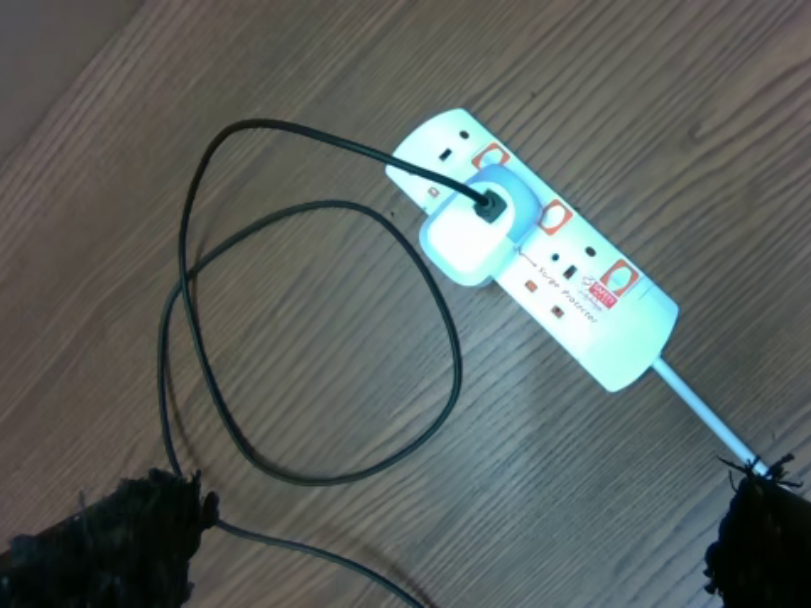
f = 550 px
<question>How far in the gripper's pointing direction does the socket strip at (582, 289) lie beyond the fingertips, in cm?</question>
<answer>About 23.0cm</answer>
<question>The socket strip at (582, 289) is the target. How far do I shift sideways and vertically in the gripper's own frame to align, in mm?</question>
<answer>Right 67mm; down 59mm</answer>
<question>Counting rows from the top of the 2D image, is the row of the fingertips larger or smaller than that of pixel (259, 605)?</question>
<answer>Smaller</answer>
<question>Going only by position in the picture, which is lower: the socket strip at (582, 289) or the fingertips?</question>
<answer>The fingertips</answer>
